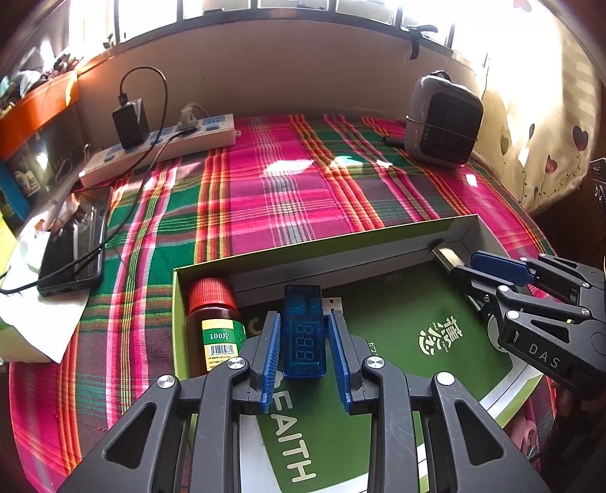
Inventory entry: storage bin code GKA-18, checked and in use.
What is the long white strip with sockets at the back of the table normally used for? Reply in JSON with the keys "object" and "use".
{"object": "power strip", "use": "supplying electricity to several plugged-in devices"}
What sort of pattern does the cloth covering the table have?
The cloth has a colourful plaid pattern.
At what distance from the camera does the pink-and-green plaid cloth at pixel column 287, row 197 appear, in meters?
about 0.21 m
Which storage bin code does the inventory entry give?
GKA-18
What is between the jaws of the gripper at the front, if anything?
A small translucent blue device with a digit display is between the jaws.
